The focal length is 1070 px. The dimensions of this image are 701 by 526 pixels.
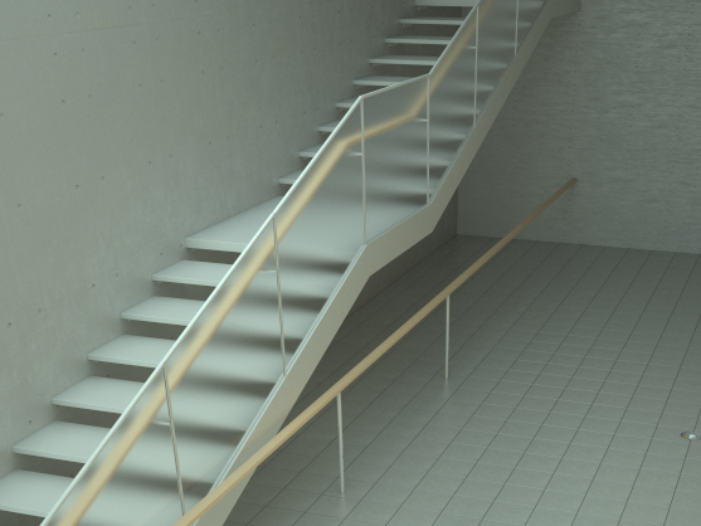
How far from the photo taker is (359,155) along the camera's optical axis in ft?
27.9

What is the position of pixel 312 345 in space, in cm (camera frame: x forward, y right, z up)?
(782, -27, -56)

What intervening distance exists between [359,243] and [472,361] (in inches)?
118

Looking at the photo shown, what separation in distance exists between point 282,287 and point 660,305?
6.91 metres

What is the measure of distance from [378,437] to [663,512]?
2.62m

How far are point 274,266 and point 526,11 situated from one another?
6.49 m

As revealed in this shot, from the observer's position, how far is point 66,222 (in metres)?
7.83

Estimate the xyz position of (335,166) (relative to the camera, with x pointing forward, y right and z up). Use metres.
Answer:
(8.09, -0.10, 0.61)

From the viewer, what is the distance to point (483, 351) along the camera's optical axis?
1144 centimetres

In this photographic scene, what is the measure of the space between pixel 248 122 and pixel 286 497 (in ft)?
11.6

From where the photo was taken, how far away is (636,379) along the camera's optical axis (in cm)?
1056

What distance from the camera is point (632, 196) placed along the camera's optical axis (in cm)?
1543

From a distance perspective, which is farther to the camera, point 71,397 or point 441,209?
point 441,209

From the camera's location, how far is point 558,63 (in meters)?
15.5

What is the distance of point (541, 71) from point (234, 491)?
1012 centimetres

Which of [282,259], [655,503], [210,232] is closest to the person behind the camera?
[282,259]

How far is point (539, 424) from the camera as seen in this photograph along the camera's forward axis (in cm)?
949

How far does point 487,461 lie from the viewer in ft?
28.7

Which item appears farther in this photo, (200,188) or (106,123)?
(200,188)

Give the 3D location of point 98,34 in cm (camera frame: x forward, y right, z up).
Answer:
(820, -166, 140)

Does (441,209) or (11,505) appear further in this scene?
(441,209)

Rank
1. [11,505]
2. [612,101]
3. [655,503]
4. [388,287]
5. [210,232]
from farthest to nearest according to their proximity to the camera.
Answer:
[612,101]
[388,287]
[210,232]
[655,503]
[11,505]

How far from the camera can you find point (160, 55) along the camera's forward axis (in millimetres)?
8929
